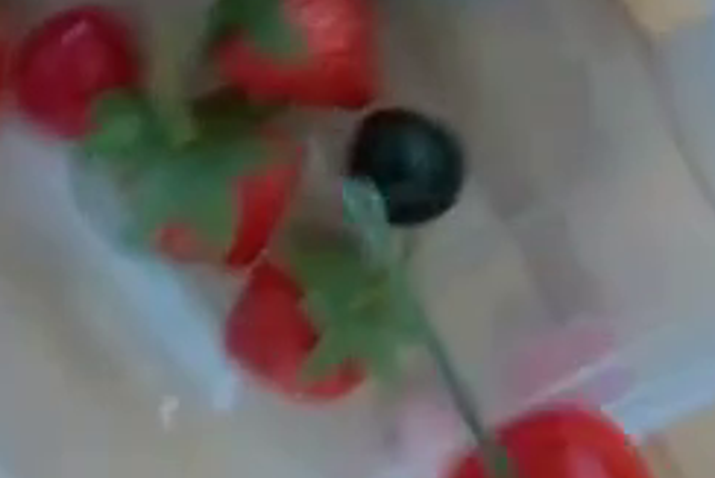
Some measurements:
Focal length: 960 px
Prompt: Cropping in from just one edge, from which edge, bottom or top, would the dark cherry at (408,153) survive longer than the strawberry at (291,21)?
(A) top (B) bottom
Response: A

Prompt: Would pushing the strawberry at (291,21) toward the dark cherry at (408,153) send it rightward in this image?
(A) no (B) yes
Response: B

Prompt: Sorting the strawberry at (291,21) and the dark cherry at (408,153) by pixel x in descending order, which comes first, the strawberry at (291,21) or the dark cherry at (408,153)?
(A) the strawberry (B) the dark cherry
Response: B

